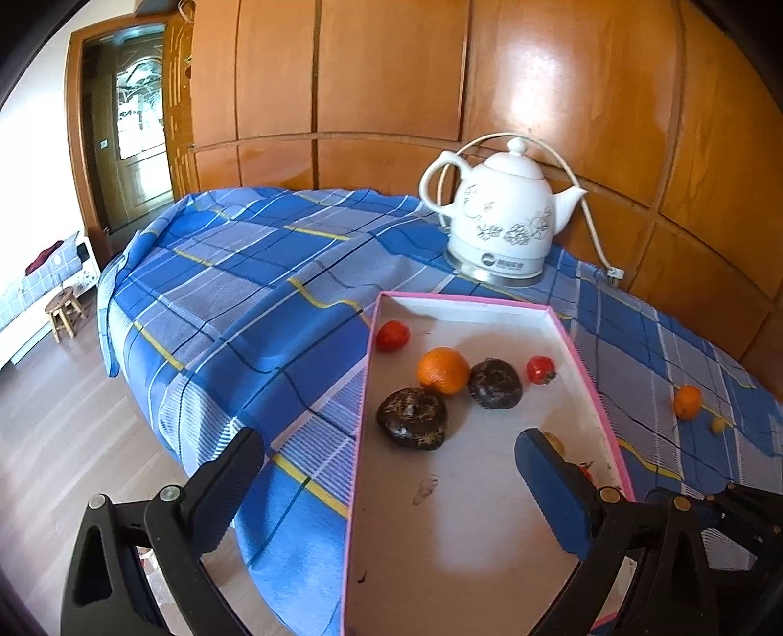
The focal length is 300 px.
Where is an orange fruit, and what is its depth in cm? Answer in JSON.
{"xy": [444, 372], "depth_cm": 21.6}
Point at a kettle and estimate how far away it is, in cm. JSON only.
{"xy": [507, 215], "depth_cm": 32.4}
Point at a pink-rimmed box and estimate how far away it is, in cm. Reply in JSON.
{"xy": [452, 548], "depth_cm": 14.7}
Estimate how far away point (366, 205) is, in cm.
60.6
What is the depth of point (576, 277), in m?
0.425
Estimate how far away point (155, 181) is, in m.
2.531
